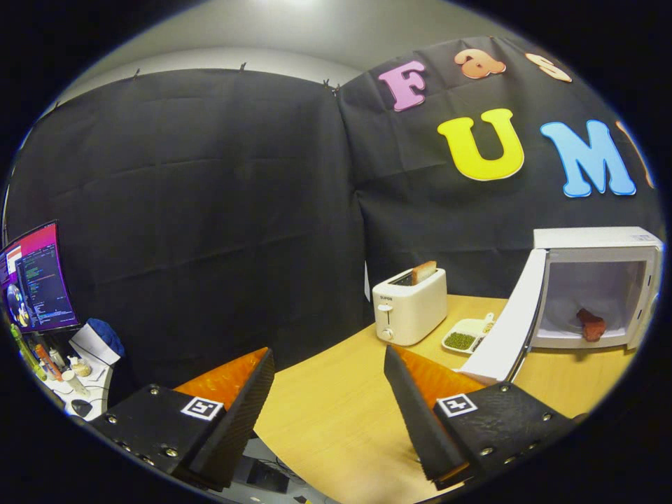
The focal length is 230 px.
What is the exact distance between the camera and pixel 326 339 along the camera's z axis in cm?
89.3

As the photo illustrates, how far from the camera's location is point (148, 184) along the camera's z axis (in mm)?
502

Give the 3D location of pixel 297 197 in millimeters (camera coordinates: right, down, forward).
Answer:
(-142, -238, 832)

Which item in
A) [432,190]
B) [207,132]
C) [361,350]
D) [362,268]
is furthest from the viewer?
[362,268]

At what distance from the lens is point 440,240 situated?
0.795 metres

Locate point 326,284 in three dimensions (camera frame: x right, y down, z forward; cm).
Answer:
(-3.7, 14.8, 90.1)

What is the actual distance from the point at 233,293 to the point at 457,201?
849 millimetres

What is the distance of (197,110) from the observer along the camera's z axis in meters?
0.568

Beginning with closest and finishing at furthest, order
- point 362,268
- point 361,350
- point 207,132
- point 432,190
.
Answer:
point 361,350, point 207,132, point 432,190, point 362,268

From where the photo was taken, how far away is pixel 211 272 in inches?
25.18

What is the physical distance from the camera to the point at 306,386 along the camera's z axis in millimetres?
377

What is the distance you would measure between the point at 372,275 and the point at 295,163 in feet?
2.183

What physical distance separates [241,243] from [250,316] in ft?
0.920

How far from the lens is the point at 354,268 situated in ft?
3.252

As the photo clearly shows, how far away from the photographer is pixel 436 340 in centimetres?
47.7

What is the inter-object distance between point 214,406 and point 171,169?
77.8cm

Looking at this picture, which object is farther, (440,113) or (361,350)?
(440,113)

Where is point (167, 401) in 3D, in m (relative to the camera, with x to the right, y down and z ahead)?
(-0.067, 0.068, 0.052)

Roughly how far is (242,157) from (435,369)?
84.0cm

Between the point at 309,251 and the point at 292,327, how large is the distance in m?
0.337

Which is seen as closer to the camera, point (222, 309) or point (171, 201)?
point (171, 201)

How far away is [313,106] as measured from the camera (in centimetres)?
87.6

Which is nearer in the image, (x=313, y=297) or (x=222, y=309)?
(x=222, y=309)
